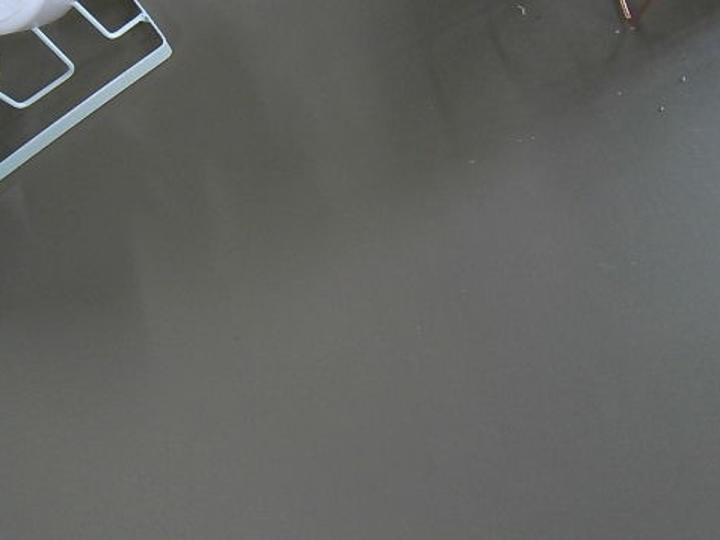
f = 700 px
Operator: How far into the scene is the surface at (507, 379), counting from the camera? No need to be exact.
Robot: approx. 41 cm
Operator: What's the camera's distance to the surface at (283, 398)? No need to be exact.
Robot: approx. 41 cm
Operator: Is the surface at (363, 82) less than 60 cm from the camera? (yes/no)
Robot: yes
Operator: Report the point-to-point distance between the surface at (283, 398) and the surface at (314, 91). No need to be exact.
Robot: approx. 19 cm
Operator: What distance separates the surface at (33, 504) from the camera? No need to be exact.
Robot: approx. 40 cm
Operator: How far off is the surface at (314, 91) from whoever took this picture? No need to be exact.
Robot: approx. 44 cm
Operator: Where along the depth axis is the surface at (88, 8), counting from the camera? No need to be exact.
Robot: approx. 44 cm
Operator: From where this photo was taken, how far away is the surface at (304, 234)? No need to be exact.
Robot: approx. 42 cm
